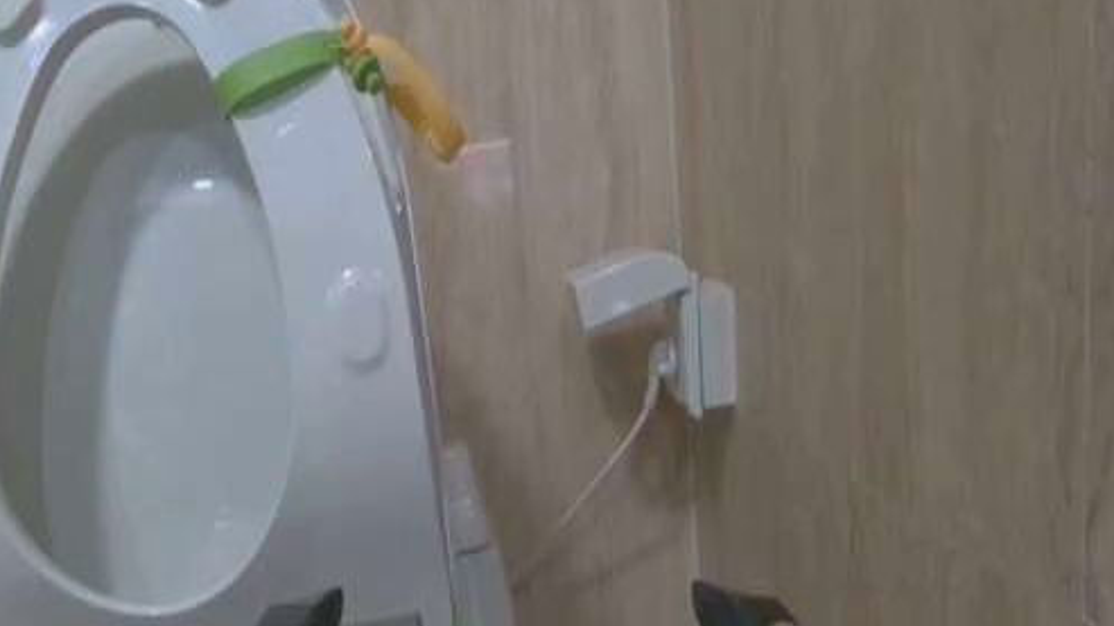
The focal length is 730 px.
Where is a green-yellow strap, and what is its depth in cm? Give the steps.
Pixel: (283, 66)
Edge pixels: (217, 98), (340, 37)
Size in pixels = √((340 − 217)² + (98 − 37)²) = 137 px
Real size ≈ 8.6 cm
Distance = focal length × real size ÷ size in pixels = 730 × 8.6 ÷ 137 = 45.8 cm
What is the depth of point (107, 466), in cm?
53.6
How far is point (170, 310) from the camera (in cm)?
54.3
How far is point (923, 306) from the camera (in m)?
0.490
